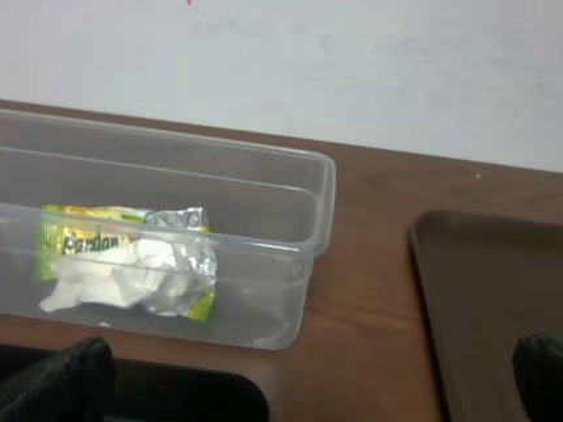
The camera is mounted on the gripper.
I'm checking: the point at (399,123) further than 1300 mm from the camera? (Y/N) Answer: N
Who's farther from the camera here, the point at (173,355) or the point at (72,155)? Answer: the point at (72,155)
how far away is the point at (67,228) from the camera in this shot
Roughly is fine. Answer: approximately 251 mm
